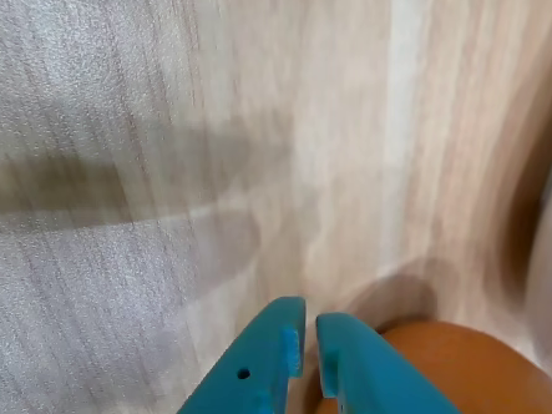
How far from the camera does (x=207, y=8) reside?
0.102 meters

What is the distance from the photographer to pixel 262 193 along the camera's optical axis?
0.131 m

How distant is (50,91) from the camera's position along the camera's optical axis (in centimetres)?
9.3

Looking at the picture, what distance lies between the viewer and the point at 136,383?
135mm

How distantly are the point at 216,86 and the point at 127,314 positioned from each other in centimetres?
6.8

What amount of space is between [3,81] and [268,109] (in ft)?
0.204

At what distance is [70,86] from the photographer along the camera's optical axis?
9.5cm

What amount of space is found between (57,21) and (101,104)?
0.71 inches

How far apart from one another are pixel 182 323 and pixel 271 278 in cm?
3.2

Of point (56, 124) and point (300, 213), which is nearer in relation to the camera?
point (56, 124)

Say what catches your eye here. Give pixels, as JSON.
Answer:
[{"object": "orange", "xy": [504, 404]}]

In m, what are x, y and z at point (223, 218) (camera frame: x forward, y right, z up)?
(0.128, -0.015, -0.003)

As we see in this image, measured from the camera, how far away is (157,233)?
0.119 metres

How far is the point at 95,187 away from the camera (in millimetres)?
106

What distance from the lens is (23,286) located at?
0.106 meters

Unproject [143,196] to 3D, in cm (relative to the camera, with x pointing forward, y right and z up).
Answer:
(11.3, -3.4, 0.3)

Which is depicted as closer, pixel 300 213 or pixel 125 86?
pixel 125 86
